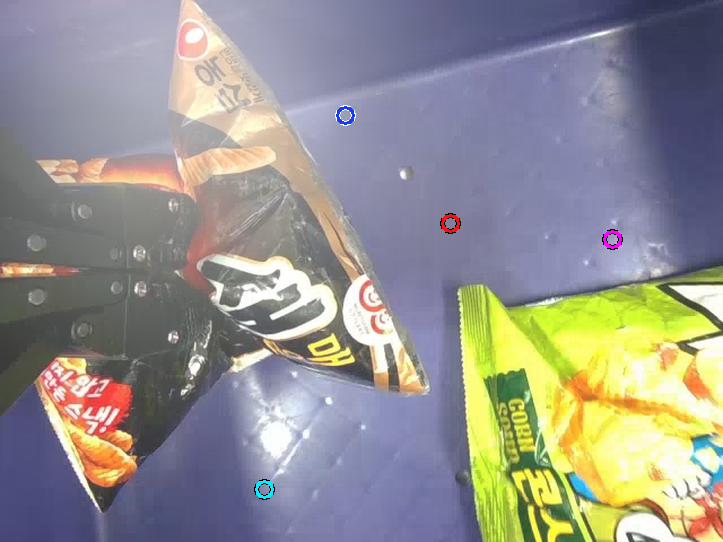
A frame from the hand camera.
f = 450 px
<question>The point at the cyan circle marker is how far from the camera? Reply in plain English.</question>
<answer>About 21.7 centimeters from the camera.</answer>
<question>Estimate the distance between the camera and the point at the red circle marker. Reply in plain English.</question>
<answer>The camera is 21.5 centimeters from the point at the red circle marker.</answer>
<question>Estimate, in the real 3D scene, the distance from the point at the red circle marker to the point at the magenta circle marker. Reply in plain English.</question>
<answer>7.5 centimeters</answer>
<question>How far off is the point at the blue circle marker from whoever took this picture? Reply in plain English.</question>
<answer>Estimated at 22.8 centimeters.</answer>
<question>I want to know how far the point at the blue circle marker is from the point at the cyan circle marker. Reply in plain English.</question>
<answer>I'd say 19.2 centimeters.</answer>
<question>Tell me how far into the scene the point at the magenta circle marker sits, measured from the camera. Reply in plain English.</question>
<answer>20.6 centimeters or so.</answer>
